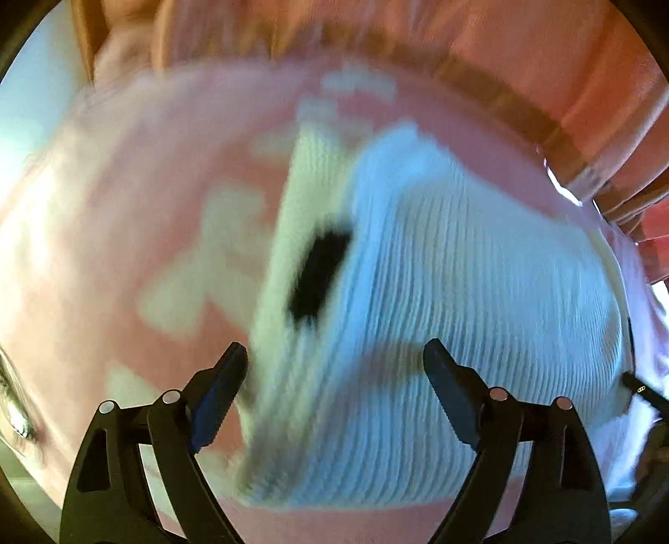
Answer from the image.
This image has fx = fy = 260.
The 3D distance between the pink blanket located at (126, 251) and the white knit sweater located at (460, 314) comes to 22.6 cm.
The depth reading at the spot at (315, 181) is 14.9 cm.
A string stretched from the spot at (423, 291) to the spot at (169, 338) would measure 15.3 cm.
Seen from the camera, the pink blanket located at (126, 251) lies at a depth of 13.7 cm.
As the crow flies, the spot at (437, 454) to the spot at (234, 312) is 14.3 cm.
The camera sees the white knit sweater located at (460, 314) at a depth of 14.7 cm.
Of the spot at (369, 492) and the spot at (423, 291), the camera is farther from the spot at (423, 291).
